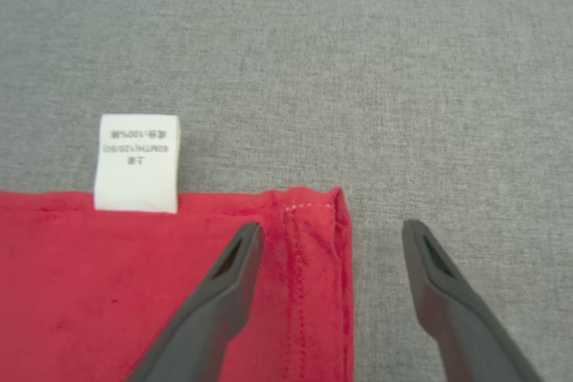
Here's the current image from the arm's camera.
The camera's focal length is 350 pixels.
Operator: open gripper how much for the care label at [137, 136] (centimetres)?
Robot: 2.6 centimetres
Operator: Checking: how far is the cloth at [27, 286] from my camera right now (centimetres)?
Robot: 11.0 centimetres
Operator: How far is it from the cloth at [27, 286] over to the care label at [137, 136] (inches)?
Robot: 2.4 inches
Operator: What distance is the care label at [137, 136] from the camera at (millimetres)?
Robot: 113 millimetres
